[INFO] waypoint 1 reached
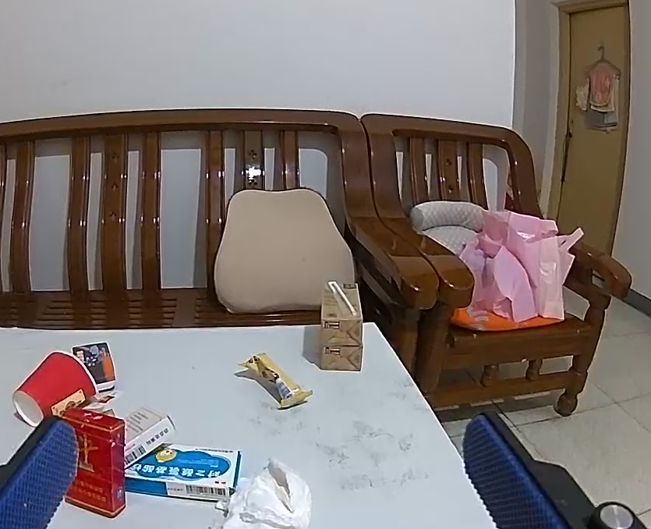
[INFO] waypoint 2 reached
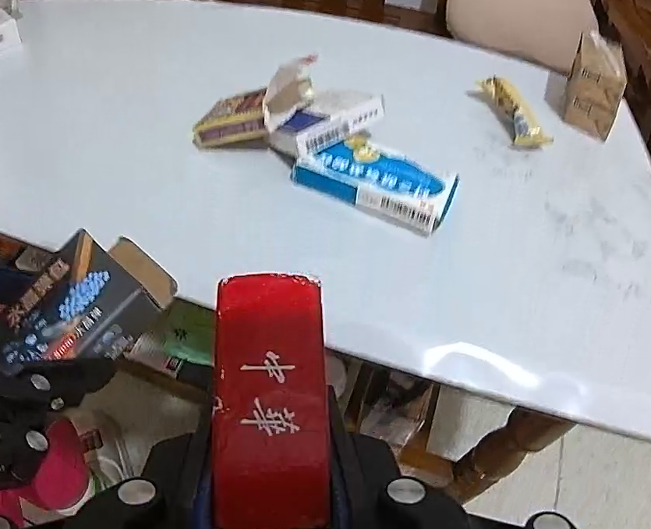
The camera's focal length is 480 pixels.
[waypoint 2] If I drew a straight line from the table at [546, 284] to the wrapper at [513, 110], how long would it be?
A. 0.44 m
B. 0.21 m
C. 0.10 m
B
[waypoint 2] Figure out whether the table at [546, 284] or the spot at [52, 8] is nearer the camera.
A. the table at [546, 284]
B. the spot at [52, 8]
A
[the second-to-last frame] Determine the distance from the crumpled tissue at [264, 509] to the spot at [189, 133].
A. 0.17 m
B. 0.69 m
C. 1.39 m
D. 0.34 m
C
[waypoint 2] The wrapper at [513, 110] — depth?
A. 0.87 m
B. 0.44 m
B
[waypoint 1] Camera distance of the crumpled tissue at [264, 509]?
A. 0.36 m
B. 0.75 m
A
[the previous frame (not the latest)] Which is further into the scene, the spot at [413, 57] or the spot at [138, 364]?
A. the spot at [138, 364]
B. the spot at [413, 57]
B
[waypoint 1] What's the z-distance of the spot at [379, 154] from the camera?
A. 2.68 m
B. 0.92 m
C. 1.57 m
C
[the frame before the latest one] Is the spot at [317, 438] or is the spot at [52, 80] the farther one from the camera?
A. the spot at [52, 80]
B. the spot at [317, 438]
A
